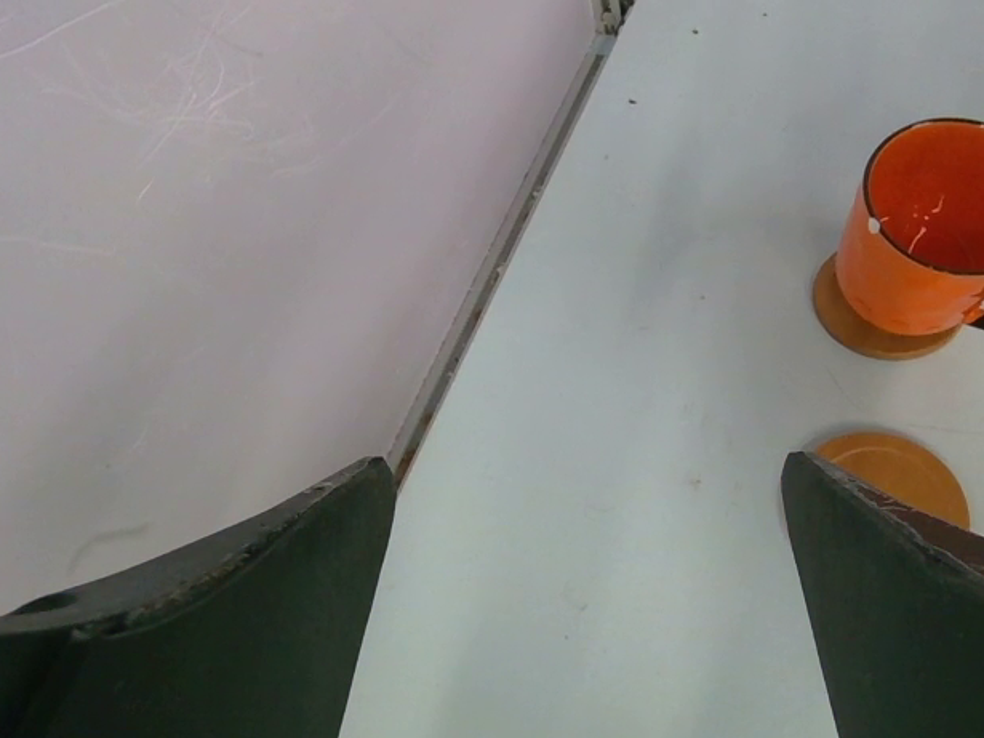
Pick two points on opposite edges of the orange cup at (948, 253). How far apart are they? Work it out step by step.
Physical size ≈ 10.6 cm
Opposite edges: (947, 331), (950, 119)
Size in pixels = sqrt((950 - 947)^2 + (331 - 119)^2) = 212 px
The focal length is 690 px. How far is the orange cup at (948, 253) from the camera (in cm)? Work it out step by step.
Distance from the camera = focal length * physical size / size in pixels = 690 * 10.6 / 212 = 34.5 cm
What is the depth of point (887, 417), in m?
0.390
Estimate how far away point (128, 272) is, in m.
0.289
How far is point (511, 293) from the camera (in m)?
0.480
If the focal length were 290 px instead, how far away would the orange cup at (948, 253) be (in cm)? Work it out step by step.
Distance from the camera = focal length * physical size / size in pixels = 290 * 10.6 / 212 = 14.5 cm
